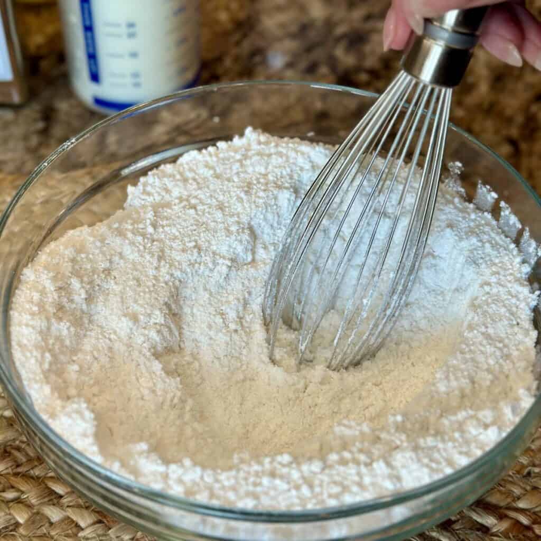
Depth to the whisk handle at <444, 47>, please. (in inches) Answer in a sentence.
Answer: The distance between the lens and the whisk handle at <444, 47> is 18.4 in.
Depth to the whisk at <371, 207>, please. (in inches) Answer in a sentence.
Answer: The distance between the lens and the whisk at <371, 207> is 21.5 in.
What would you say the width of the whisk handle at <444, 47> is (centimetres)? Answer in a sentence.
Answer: The whisk handle at <444, 47> is approximately 2.3 cm in width.
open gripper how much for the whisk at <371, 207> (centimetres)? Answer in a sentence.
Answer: The whisk at <371, 207> has a width of 5.8 cm.
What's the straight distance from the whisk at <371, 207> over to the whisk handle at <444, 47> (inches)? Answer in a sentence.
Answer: As the crow flies, the whisk at <371, 207> to the whisk handle at <444, 47> is 4.0 in.
